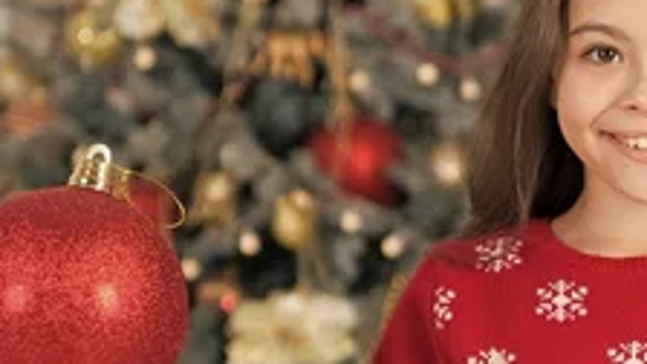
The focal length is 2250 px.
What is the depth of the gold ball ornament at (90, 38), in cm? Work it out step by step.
Edge pixels: (74, 11), (107, 64)
Actual size ≈ 11.5 cm
Size in the image = sqrt((107 - 74)^2 + (64 - 11)^2) = 62 px
Depth = focal length * actual size / size in the image = 2250 * 11.5 / 62 = 417.3 cm
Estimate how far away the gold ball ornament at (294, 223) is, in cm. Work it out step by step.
Edge pixels: (296, 188), (296, 251)
Actual size ≈ 11.1 cm
Size in the image = 251 - 188 = 63 px
Depth = focal length * actual size / size in the image = 2250 * 11.1 / 63 = 396.4 cm
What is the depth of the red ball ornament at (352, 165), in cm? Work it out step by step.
Edge pixels: (312, 152), (403, 152)
Actual size ≈ 16.4 cm
Size in the image = 403 - 312 = 91 px
Depth = focal length * actual size / size in the image = 2250 * 16.4 / 91 = 405.5 cm
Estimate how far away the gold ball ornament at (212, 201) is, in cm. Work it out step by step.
Edge pixels: (215, 169), (214, 226)
Actual size ≈ 10.1 cm
Size in the image = sqrt((215 - 214)^2 + (226 - 169)^2) = 57 px
Depth = focal length * actual size / size in the image = 2250 * 10.1 / 57 = 398.7 cm
